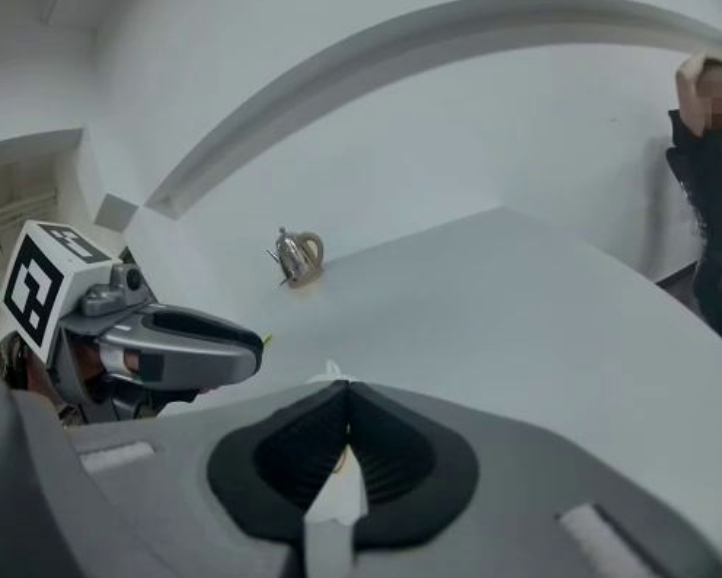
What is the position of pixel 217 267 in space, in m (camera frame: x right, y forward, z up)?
(-0.773, 1.056, 0.112)

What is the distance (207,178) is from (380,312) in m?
1.002

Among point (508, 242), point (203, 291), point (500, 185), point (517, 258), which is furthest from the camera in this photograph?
point (203, 291)

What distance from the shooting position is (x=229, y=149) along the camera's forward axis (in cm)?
73.7

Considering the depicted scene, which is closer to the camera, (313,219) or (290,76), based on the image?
(290,76)

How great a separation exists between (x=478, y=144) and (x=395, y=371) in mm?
749

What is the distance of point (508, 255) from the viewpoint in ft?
1.348

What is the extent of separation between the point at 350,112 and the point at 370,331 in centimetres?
71.1

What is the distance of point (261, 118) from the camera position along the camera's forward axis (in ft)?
2.164

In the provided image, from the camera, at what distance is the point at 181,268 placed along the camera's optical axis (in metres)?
0.970

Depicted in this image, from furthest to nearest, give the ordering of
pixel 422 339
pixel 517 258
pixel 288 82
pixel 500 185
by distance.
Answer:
pixel 500 185, pixel 288 82, pixel 517 258, pixel 422 339

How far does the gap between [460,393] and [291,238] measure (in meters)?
0.703

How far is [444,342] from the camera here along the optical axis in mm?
303

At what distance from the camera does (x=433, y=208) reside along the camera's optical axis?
0.743m

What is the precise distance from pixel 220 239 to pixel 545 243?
1241 mm

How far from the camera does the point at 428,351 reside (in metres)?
0.303

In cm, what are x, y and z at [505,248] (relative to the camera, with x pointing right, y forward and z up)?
(32.2, 44.0, 8.7)

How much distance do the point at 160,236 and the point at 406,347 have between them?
128.2 cm

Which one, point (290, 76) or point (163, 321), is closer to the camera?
point (163, 321)

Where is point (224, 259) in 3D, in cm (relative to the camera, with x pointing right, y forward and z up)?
(-70.4, 102.2, 14.6)

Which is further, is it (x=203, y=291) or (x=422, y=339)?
(x=203, y=291)

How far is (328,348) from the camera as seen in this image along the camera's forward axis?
402 mm

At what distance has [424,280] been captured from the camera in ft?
1.563
